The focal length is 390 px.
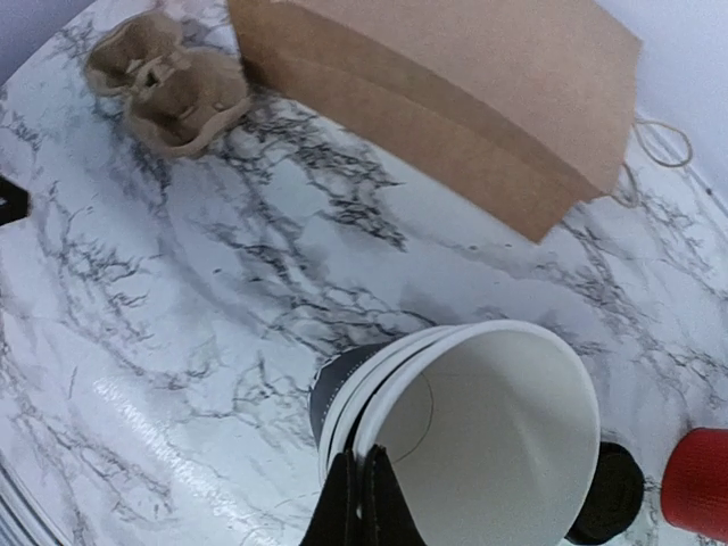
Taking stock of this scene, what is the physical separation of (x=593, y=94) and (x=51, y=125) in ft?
1.66

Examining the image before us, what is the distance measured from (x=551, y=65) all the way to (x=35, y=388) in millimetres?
475

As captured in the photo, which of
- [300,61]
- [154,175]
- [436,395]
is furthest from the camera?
[154,175]

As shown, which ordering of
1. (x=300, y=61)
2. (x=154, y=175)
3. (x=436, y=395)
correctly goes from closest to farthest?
(x=436, y=395) < (x=300, y=61) < (x=154, y=175)

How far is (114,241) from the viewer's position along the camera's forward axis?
289 mm

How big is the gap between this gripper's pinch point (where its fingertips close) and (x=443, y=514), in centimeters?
6.5

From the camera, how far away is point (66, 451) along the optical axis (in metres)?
0.24

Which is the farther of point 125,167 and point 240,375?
point 125,167

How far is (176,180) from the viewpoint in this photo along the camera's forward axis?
0.31 metres

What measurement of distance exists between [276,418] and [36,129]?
0.40 metres

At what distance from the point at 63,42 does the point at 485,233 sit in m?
0.56

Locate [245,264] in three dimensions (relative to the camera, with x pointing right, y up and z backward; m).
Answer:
(-0.083, 0.004, -0.290)

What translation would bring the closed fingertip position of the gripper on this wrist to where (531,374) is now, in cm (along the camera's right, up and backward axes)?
(6.0, 1.6, -2.9)

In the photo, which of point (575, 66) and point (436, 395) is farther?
point (575, 66)

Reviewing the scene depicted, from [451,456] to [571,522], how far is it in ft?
0.21

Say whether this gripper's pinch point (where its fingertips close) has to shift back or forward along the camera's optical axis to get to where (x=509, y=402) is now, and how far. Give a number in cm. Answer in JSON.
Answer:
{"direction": "forward", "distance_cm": 4.3}

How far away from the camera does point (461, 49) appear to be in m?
0.21

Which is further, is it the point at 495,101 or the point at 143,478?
the point at 143,478

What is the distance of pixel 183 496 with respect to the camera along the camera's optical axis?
24.0cm

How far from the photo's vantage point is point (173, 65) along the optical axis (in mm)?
292

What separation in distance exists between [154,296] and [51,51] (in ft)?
1.30

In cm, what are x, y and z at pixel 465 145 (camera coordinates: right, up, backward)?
(8.1, 9.1, -27.0)

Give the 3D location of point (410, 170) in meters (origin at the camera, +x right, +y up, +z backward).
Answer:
(0.046, 0.083, -0.318)

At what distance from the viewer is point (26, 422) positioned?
24.2 centimetres

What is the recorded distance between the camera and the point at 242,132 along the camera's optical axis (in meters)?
0.32

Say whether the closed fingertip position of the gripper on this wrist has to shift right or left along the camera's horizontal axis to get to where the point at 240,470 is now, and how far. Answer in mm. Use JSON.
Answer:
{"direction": "left", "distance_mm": 83}

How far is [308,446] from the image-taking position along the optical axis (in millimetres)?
257
